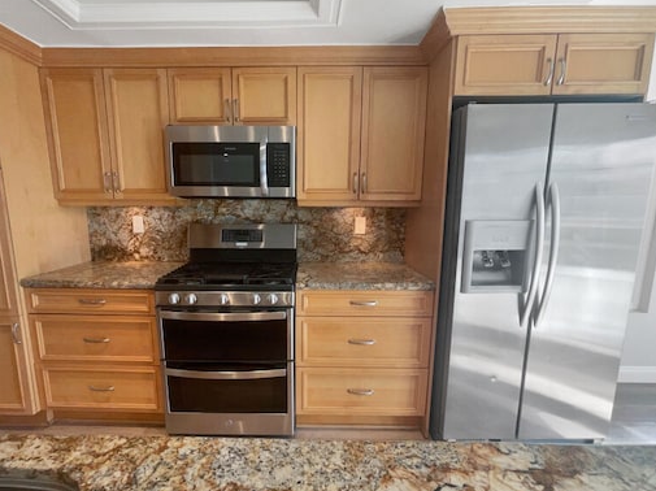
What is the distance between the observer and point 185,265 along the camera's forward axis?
236 centimetres

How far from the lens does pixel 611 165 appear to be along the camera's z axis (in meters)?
1.83

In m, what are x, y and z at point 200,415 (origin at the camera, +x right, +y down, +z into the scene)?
(-0.77, 1.02, 1.98)

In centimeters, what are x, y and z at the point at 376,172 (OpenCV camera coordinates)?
(29, -46, 225)

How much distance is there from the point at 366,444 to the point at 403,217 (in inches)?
78.6

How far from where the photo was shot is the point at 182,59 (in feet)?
6.82

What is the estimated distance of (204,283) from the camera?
191 cm

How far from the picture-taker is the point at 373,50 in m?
2.14

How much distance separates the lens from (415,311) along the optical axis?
205 centimetres

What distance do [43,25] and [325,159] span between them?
5.59 ft

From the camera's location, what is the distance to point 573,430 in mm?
2041

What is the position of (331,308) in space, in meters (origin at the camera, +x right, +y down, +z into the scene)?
(0.01, 0.38, 2.04)

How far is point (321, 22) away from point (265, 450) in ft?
6.52

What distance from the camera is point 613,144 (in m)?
1.82

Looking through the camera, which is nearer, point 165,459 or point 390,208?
point 165,459

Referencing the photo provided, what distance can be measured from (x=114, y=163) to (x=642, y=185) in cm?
295

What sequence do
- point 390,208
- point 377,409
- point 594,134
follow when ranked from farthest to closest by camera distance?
point 390,208 → point 377,409 → point 594,134

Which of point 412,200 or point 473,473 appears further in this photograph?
point 412,200

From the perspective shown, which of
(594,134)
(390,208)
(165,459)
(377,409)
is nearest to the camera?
(165,459)

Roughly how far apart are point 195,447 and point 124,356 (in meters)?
1.64

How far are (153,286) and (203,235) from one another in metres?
0.62

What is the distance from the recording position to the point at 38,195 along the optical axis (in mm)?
2004

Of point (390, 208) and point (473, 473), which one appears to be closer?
point (473, 473)
